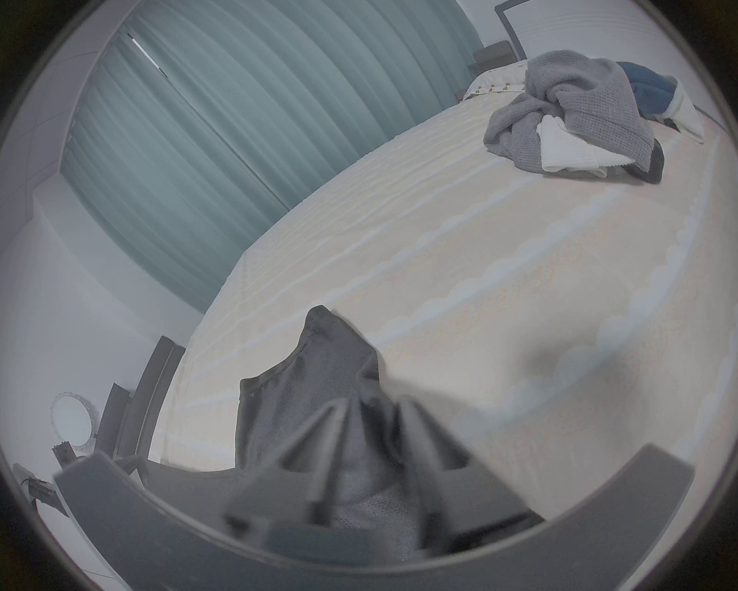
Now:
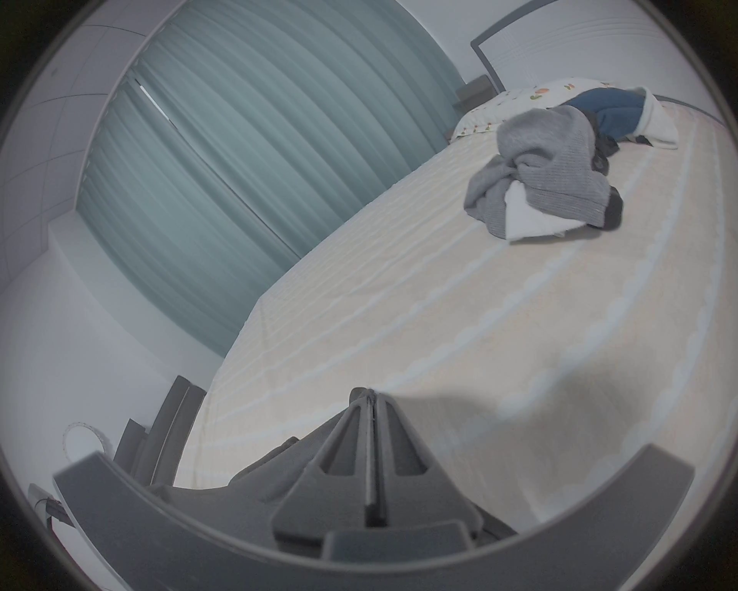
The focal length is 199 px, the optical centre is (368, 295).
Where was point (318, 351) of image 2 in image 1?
[297, 295]
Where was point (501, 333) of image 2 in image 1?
[549, 267]
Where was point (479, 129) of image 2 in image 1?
[496, 88]
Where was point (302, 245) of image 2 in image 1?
[292, 196]
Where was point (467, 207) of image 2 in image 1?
[488, 142]
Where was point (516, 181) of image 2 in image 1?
[548, 115]
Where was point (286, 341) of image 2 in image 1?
[264, 289]
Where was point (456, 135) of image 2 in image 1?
[469, 93]
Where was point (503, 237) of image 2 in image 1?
[535, 168]
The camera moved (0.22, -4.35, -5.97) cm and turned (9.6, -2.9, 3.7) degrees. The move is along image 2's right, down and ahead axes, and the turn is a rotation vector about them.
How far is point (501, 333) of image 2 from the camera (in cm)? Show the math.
Same point in image 1: (549, 267)
Lens distortion: too large to triangulate
Depth by eye ≈ 15.6 cm
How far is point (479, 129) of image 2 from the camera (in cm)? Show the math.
Same point in image 1: (496, 88)
Lens distortion: too large to triangulate
Depth by eye ≈ 65.9 cm
